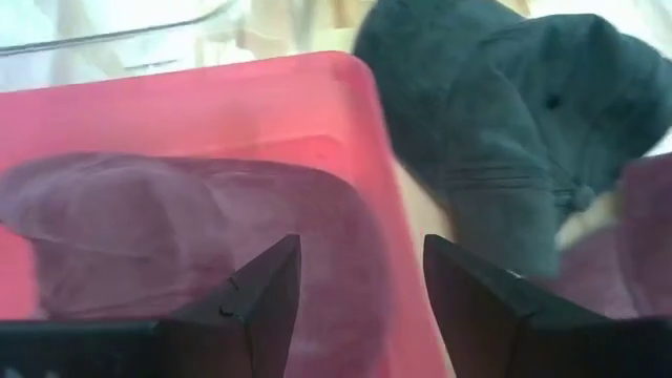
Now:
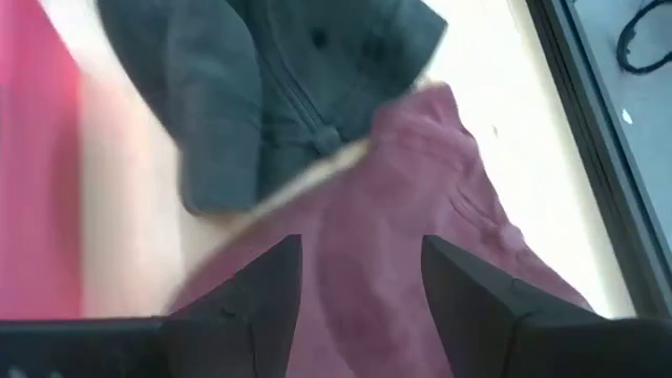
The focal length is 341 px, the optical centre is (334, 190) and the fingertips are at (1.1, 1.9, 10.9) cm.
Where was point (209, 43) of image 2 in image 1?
[501, 121]
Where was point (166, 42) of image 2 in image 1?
[438, 120]
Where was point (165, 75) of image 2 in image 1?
[438, 150]
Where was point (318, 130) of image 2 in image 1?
[576, 190]
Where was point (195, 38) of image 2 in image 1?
[486, 117]
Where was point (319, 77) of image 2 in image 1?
[555, 136]
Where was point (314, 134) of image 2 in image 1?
[572, 195]
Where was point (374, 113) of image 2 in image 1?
[623, 171]
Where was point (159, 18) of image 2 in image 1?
[426, 98]
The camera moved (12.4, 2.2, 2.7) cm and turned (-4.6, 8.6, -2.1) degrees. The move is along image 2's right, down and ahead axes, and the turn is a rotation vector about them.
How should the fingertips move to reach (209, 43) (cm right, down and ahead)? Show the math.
In image 1: (501, 121)
Lens distortion: small
With the camera's turn undone = (501, 121) rotated by (4.6, -8.6, 2.1) degrees = (447, 102)
Shift in x = 447 - 209 = 238 px
Pixels from centre = 447 - 334 = 113 px
Depth = (focal length · move right - pixels from centre · move ahead) / shift = (341 · 12.4 - 113 · 2.7) / 238 = (4228.4 - 305.1) / 238 = 3923.3 / 238 = 16.5 cm
Right of the camera = (x - centre x) · depth / focal length = (209 - 334) · 16.5 / 341 = -6.0 cm
Down from the camera = (y - centre y) · depth / focal length = (43 - 190) · 16.5 / 341 = -7.1 cm
Offset = (right, down, depth) - fingertips = (-6.0, -7.1, 16.5) - (1.1, 1.9, 10.9) = (-7.1, -9.0, 5.6) cm
Between the fingers? no
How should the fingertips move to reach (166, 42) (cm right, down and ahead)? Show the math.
In image 1: (438, 120)
Lens distortion: small
With the camera's turn undone = (438, 120) rotated by (4.6, -8.6, 2.1) degrees = (388, 97)
Shift in x = 388 - 166 = 222 px
Pixels from centre = 388 - 334 = 54 px
Depth = (focal length · move right - pixels from centre · move ahead) / shift = (341 · 12.4 - 54 · 2.7) / 222 = (4228.4 - 145.8) / 222 = 4082.6 / 222 = 18.4 cm
Right of the camera ≈ -9.2 cm
Down from the camera ≈ -8.1 cm
Offset = (right, down, depth) - fingertips = (-9.2, -8.1, 18.4) - (1.1, 1.9, 10.9) = (-10.3, -10.0, 7.5) cm
Between the fingers? no
